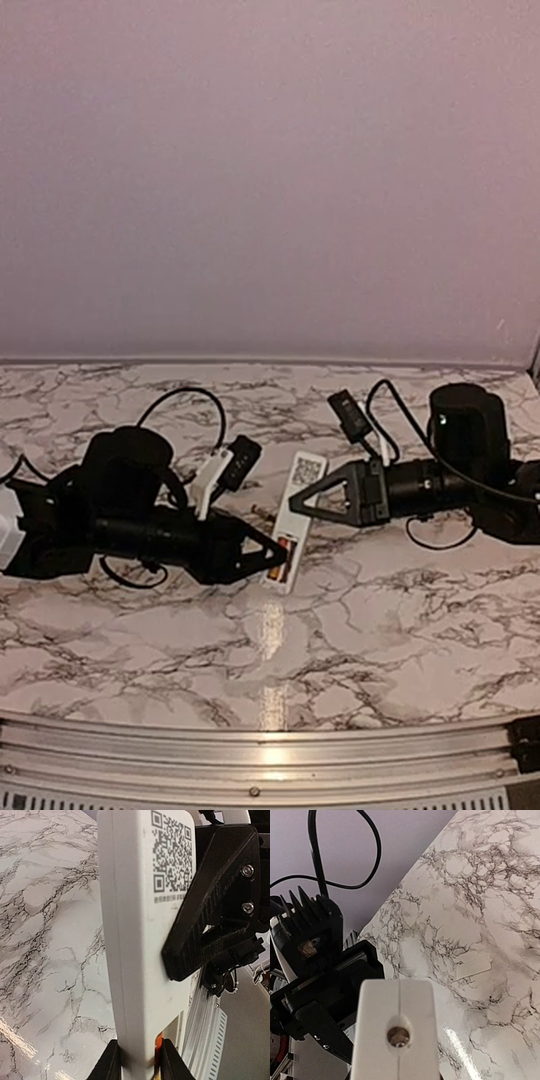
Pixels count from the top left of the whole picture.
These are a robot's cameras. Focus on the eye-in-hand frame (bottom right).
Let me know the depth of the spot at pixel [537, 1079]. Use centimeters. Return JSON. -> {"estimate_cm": 16.6}
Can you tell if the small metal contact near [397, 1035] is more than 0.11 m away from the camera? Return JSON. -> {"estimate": false}
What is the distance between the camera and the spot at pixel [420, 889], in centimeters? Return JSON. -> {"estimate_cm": 53.0}
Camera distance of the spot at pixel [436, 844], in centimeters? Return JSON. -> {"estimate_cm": 58.3}
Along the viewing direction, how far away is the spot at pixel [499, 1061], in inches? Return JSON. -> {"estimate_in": 8.3}
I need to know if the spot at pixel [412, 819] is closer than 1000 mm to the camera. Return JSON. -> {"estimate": true}
